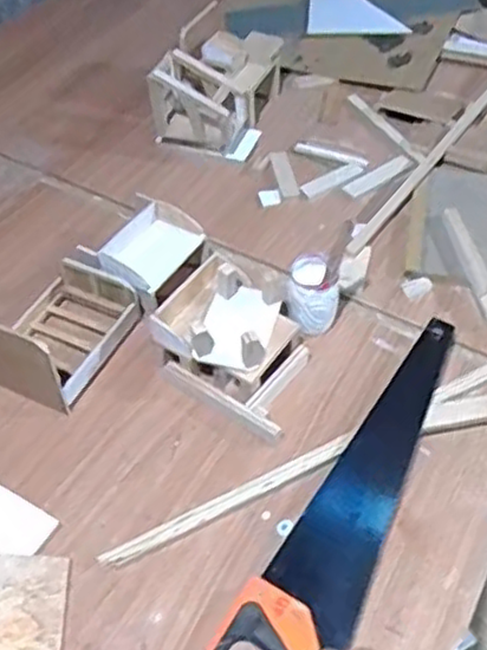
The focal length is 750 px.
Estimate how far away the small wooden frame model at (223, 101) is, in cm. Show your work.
Edge pixels: (147, 91), (269, 91)
Physical span ≈ 20.3 cm
Span in the image = 269 - 147 = 122 px
Depth = focal length * physical span / span in the image = 750 * 20.3 / 122 = 124.8 cm
